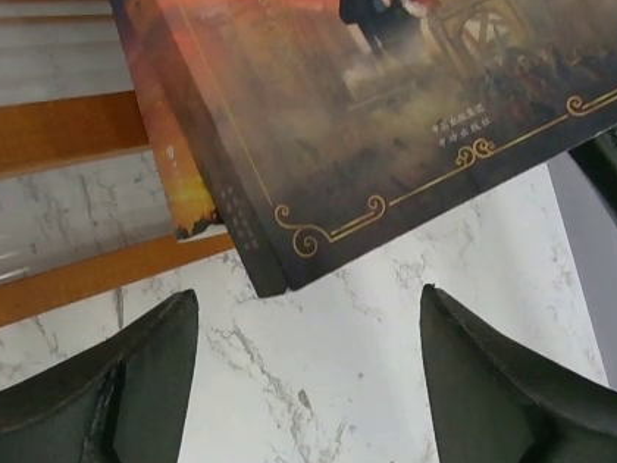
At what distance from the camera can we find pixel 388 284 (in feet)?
1.537

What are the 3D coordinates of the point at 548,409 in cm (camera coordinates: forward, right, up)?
(7.4, 3.1, -2.3)

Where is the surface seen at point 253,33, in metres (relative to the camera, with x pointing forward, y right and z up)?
(0.170, -0.016, 0.059)

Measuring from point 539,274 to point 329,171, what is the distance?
49.7 cm

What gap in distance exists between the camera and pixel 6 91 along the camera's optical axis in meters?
0.321

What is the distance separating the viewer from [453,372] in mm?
114

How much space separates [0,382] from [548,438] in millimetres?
297

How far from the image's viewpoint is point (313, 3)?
0.177m

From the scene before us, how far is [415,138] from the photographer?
0.584 ft

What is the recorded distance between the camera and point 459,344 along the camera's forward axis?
109mm

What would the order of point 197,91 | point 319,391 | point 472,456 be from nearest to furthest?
point 472,456, point 197,91, point 319,391

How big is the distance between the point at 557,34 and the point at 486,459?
5.88 inches

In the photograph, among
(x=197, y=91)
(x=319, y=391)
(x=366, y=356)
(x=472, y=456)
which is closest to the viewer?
(x=472, y=456)

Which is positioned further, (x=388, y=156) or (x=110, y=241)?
(x=110, y=241)

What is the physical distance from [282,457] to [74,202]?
0.210 meters

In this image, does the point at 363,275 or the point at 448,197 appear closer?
the point at 448,197

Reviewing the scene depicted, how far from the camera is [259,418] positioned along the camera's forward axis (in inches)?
14.80

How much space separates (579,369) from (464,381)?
0.584 meters

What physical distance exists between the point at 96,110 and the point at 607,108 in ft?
0.542

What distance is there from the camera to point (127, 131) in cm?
19.2

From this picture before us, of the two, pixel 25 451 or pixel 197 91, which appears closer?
pixel 25 451

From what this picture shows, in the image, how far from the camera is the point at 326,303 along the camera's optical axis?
16.85 inches

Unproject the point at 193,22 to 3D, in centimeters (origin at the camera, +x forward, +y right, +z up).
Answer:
(16.5, -3.3, 6.0)
